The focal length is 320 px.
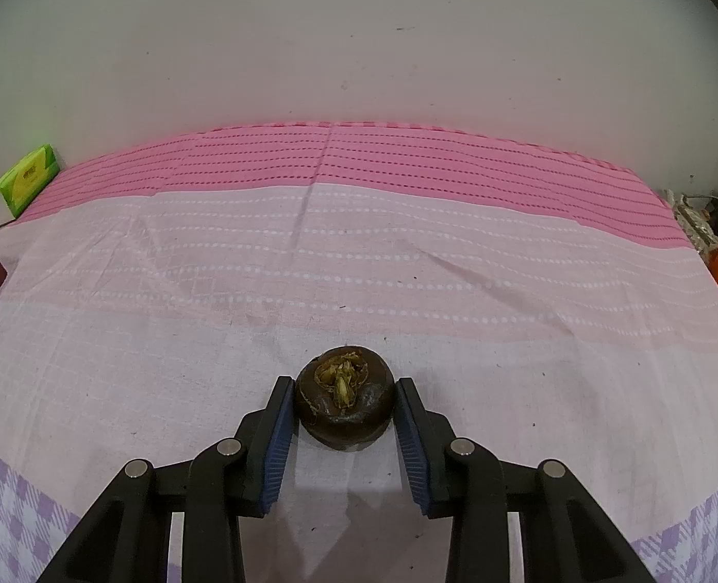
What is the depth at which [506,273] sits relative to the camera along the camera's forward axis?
173 millimetres

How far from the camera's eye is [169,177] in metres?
0.248

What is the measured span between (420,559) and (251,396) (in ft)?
0.303

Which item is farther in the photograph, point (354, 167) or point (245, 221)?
point (354, 167)

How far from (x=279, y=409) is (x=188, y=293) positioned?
0.098m

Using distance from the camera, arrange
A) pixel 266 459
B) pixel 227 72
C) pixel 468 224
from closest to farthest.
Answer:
pixel 266 459 < pixel 468 224 < pixel 227 72

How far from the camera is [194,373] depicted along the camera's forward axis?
0.409ft

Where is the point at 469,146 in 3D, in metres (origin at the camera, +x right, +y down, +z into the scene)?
(0.118, -0.154, 0.297)

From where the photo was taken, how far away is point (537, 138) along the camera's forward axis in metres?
0.321

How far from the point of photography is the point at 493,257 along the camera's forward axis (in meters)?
0.183

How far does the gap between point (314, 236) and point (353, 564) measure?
16.9 cm

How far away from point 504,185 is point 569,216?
2.59 inches

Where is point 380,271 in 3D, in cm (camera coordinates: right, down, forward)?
(1.1, -1.1, 17.0)

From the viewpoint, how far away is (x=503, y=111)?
30.4 centimetres

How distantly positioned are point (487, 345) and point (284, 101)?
326 millimetres

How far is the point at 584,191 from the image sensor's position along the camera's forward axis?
26.3 cm

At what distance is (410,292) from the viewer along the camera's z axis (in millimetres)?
161

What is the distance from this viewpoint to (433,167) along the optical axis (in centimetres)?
26.0

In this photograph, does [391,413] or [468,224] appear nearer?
[391,413]

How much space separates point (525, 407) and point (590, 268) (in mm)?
134

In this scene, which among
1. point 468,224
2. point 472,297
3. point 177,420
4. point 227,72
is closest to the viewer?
point 177,420

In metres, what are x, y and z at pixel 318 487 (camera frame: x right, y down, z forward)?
(-0.014, 0.070, 0.097)

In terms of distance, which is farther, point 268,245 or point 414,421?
point 268,245
